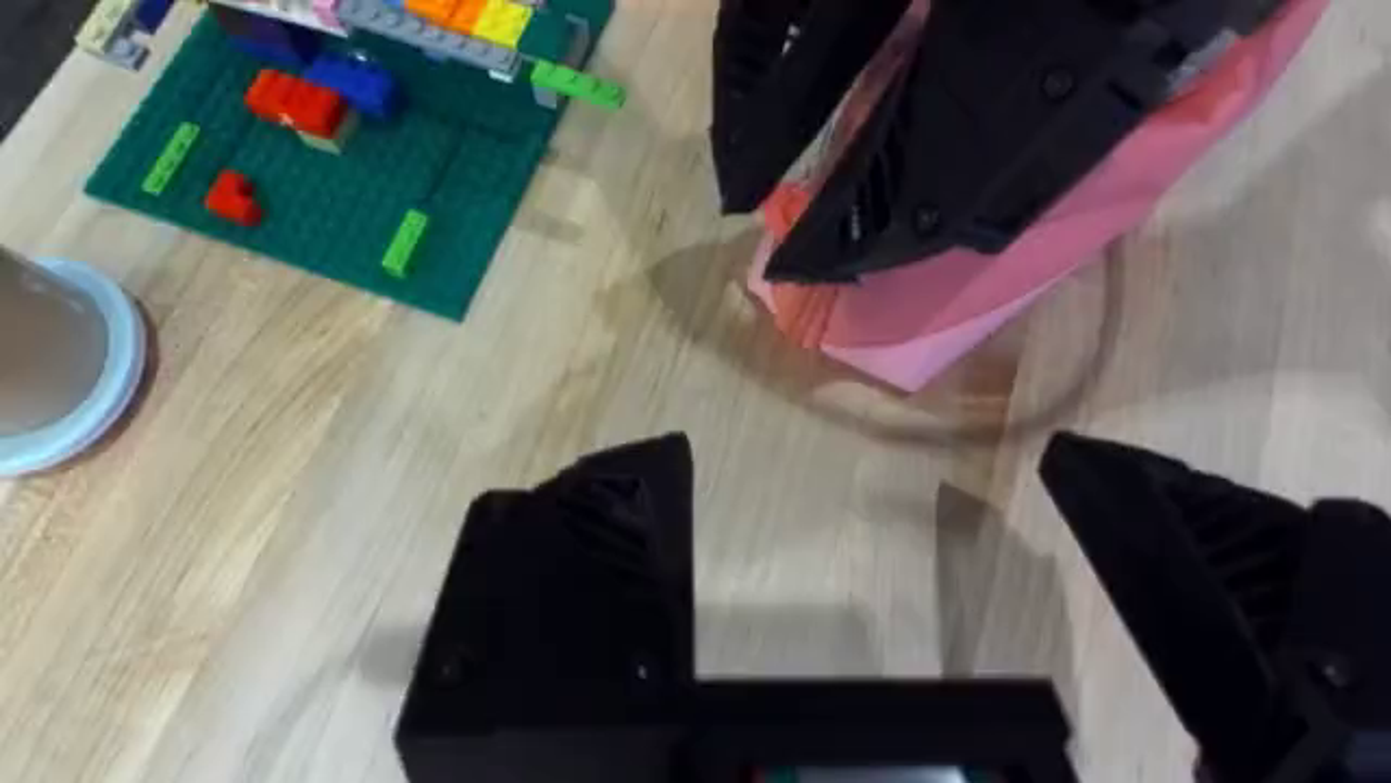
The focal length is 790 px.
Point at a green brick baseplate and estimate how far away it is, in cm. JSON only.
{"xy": [181, 142], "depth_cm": 30.9}
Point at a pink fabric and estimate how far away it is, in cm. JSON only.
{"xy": [905, 318], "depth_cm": 25.9}
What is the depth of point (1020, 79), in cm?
15.3
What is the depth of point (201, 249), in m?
0.302
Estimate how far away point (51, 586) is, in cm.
26.2
